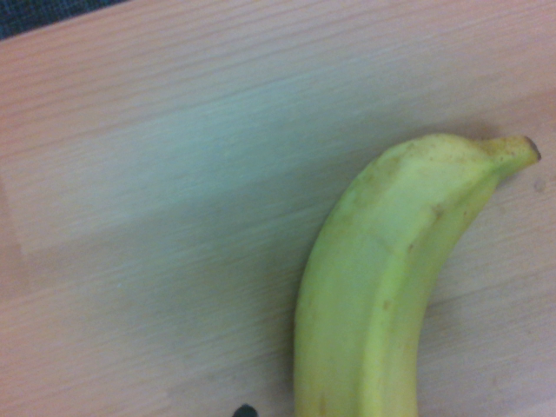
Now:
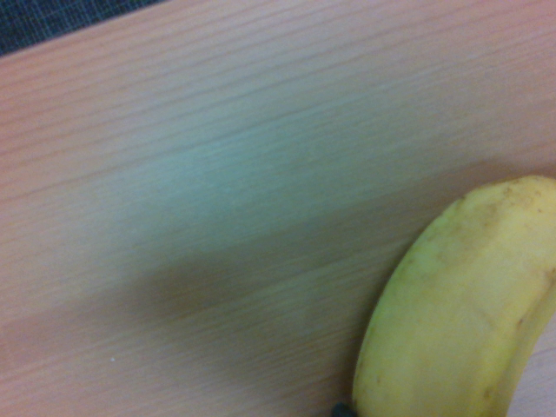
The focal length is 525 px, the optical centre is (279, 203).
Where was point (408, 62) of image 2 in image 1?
[375, 40]
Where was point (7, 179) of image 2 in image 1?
[46, 125]
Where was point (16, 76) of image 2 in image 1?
[57, 42]
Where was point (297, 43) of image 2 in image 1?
[285, 22]
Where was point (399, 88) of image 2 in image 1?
[367, 61]
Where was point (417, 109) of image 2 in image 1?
[381, 79]
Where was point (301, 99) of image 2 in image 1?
[286, 68]
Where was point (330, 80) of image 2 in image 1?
[311, 53]
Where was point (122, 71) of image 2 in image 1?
[142, 40]
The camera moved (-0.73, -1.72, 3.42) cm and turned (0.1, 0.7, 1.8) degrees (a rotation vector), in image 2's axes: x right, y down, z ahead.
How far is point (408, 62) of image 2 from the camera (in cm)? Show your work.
In image 1: (375, 40)
Lens distortion: small
Corrected for the turn = (375, 40) rotated by (-0.1, -0.7, -1.8) degrees = (363, 39)
Disparity in x = 363 − 408 = -45 px
Pixels from centre = 363 − 279 = 84 px
Depth = (focal length × move right − pixels from centre × move ahead) / disparity = (525 × (-0.73) − 84 × 3.42) / (-45) = (-383.25 − 287.28) / (-45) = -670.53 / (-45) = 14.9 cm
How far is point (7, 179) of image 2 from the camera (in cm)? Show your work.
In image 1: (46, 125)
Lens distortion: small
Corrected for the turn = (46, 125) rotated by (-0.1, -0.7, -1.8) degrees = (36, 133)
Disparity in y = 133 − 179 = -46 px
Pixels from centre = 133 − 203 = -70 px
Depth = (focal length × move down − pixels from centre × move ahead) / disparity = (525 × (-1.72) − (-70) × 3.42) / (-46) = (-903 − (-239.4)) / (-46) = -663.6 / (-46) = 14.4 cm
